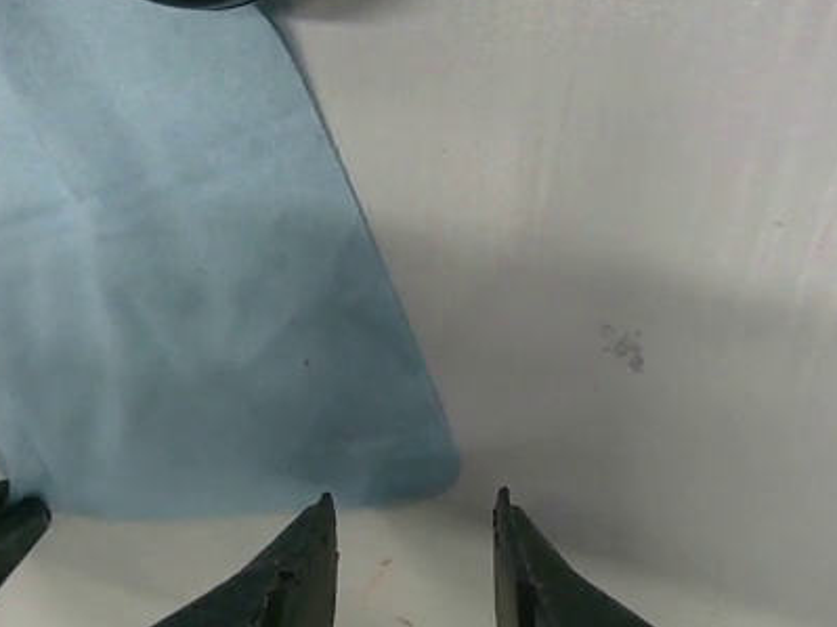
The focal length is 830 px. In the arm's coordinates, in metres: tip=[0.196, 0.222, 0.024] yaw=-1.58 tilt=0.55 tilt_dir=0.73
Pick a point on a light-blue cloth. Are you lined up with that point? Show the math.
Light-blue cloth: pixel (80, 179)
Spot straight below the gripper: (441, 487)
Error right in the image ≈ -0.074 m
Error up in the image ≈ 0.054 m
Image right, in the arm's axes = (cos(yaw), sin(yaw)) = (cos(-1.58), sin(-1.58)) = (-0.009, -1.000)
Image up, in the arm's axes = (-sin(yaw), cos(yaw)) = (1.000, -0.009)
Move = error right * image right + error up * image up = -0.074 * (-0.009, -1.000) + 0.054 * (1.000, -0.009) = (0.055, 0.074) m
Goal = tip + move = (0.196, 0.222) + (0.055, 0.074) = (0.251, 0.296) m
Length of the move = sqrt(0.055^2 + 0.074^2) = 0.092 m
Lined up (within 0.02 m)? 0.092 >= 0.02, so no
